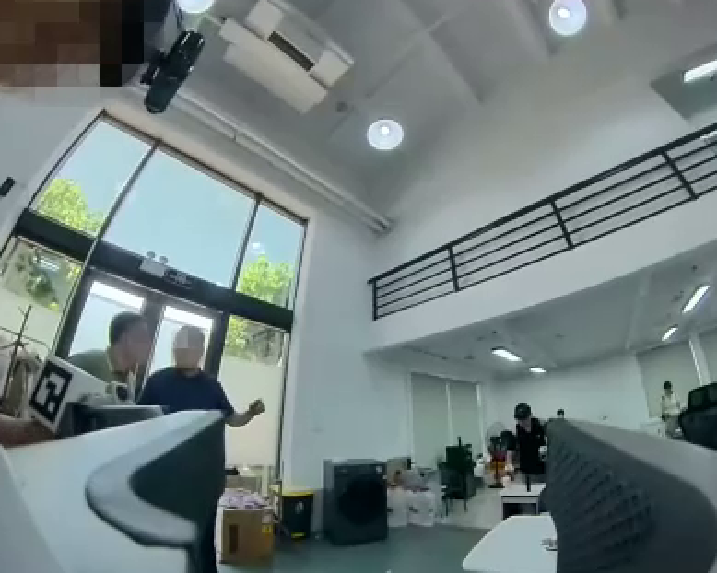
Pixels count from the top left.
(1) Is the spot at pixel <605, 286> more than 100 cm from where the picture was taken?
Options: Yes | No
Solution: Yes
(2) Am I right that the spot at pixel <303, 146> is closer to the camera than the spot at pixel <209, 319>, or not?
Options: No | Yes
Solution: No
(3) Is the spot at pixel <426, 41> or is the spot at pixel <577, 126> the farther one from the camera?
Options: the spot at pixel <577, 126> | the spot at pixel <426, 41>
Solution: the spot at pixel <426, 41>
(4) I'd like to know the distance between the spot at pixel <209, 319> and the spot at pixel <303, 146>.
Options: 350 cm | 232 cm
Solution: 350 cm
